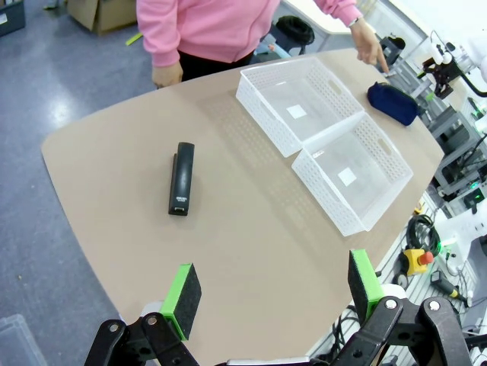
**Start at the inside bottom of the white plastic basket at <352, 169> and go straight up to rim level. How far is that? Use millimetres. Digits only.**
71

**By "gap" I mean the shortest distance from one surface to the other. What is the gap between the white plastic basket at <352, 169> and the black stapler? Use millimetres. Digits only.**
213

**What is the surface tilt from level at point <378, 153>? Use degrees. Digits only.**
82

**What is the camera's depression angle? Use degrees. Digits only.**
56

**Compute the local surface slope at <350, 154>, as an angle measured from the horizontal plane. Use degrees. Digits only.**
1

